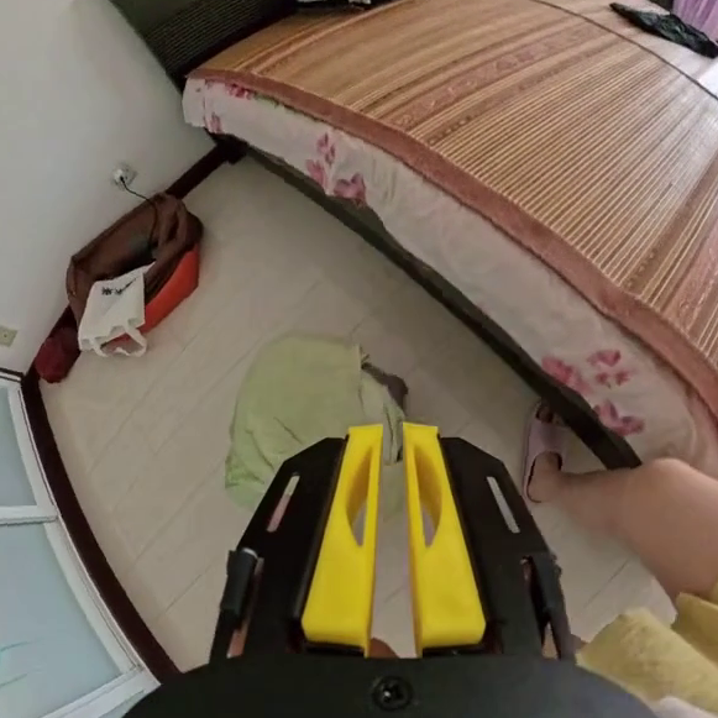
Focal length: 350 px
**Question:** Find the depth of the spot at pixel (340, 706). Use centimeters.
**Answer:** 3.5

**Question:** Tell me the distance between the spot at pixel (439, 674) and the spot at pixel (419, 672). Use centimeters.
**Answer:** 0.3

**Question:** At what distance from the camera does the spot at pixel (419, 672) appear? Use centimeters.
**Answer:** 4.0

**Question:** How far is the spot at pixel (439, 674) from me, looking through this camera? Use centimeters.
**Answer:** 3.9

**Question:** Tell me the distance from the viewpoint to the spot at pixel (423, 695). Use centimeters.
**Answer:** 3.6

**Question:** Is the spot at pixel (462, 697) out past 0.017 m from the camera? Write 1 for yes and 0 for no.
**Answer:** 1

